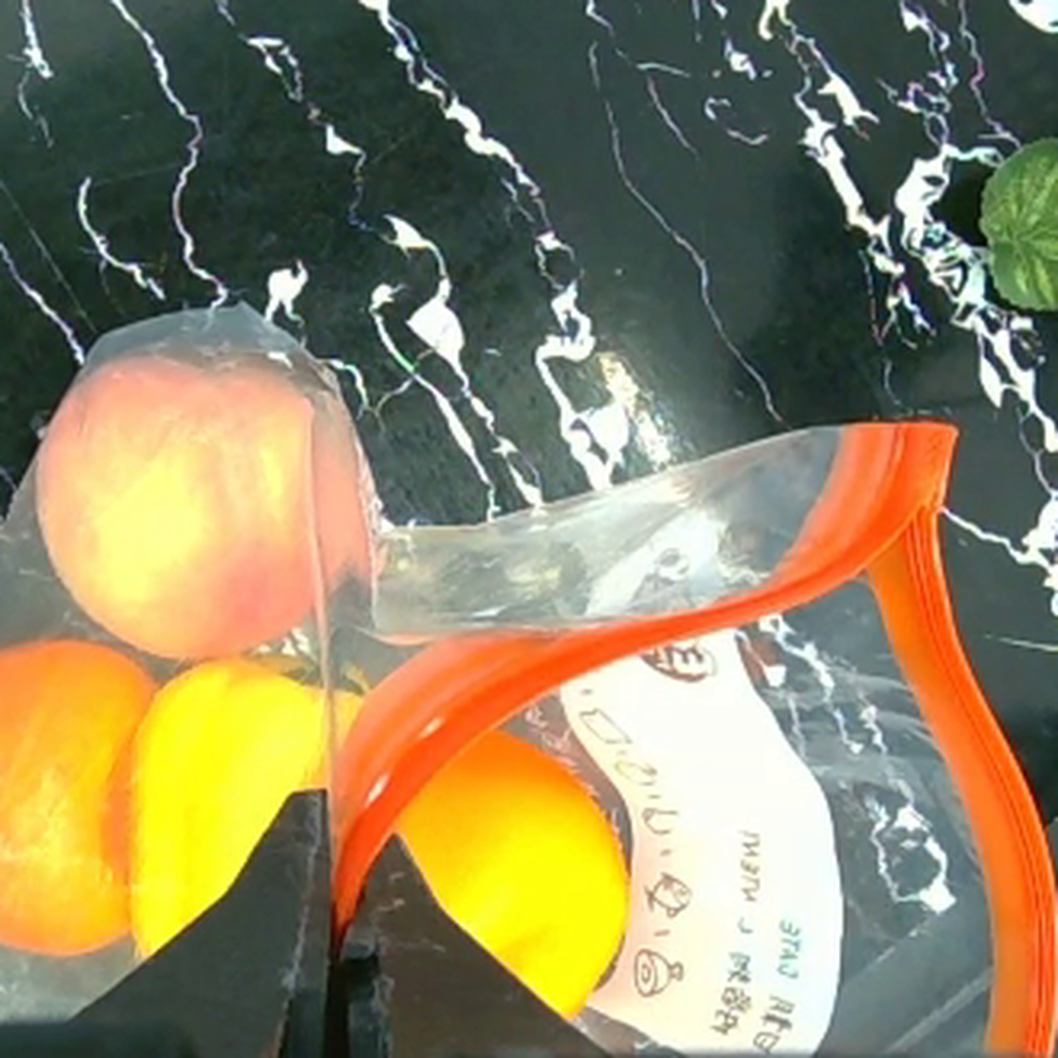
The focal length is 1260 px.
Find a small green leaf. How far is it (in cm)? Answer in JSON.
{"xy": [1043, 203], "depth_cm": 40.6}
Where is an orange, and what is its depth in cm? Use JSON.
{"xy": [40, 880], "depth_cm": 30.2}
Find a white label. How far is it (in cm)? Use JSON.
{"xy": [729, 960], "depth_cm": 24.9}
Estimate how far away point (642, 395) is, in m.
0.396
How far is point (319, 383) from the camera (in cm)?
36.5
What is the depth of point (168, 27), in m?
0.364
